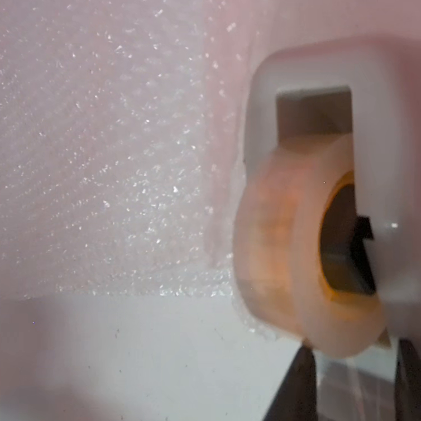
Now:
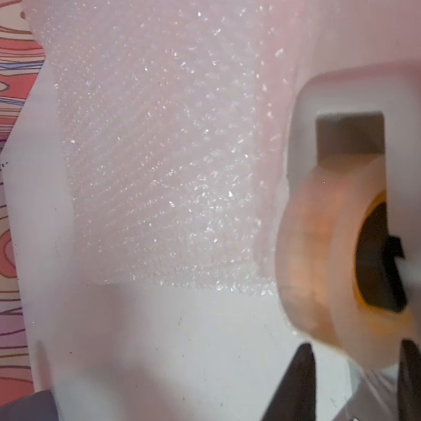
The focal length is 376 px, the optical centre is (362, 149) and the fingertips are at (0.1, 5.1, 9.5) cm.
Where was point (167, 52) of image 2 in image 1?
[99, 35]
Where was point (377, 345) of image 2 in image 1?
[343, 334]
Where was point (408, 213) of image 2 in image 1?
[378, 191]
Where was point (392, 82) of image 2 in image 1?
[359, 56]
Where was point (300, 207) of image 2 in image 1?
[258, 193]
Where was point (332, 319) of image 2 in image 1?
[296, 308]
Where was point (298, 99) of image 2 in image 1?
[254, 77]
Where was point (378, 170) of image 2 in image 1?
[344, 149]
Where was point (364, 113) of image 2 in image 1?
[329, 88]
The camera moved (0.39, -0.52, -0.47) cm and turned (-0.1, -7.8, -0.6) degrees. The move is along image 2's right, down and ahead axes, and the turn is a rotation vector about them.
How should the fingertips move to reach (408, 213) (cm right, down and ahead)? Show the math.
Same point in image 1: (378, 191)
Lens distortion: small, but non-square pixels can throw off triangulation
Depth ≈ 8.8 cm
Right of the camera = (x − centre x) × depth ÷ focal length = (408 − 362) × 8.8 ÷ 376 = 1.1 cm
Down from the camera = (y − centre y) × depth ÷ focal length = (213 − 149) × 8.8 ÷ 376 = 1.5 cm
Offset = (right, down, depth) − fingertips = (1.1, 1.5, 8.8) − (0.1, 5.1, 9.5) = (1.0, -3.6, -0.7) cm
Would closing now pinch that exact spot? no
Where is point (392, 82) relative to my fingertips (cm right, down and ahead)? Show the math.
Same point in image 1: (359, 56)
Lens distortion: small
Corrected for the turn = (359, 56) rotated by (0.1, 7.8, 0.6) degrees = (411, 55)
Shift in y = 55 − 82 = -27 px
Pixels from centre = 55 − 149 = -94 px
Depth = (focal length × move down − pixels from centre × move ahead) ÷ shift = (376 × (-0.52) − (-94) × (-0.47)) ÷ (-27) = (-195.52 − 44.18) ÷ (-27) = -239.7 ÷ (-27) = 8.9 cm
Right of the camera = (x − centre x) × depth ÷ focal length = (392 − 362) × 8.9 ÷ 376 = 0.7 cm
Down from the camera = (y − centre y) × depth ÷ focal length = (82 − 149) × 8.9 ÷ 376 = -1.6 cm
Offset = (right, down, depth) − fingertips = (0.7, -1.6, 8.9) − (0.1, 5.1, 9.5) = (0.6, -6.7, -0.6) cm
Would closing now pinch that exact spot? no
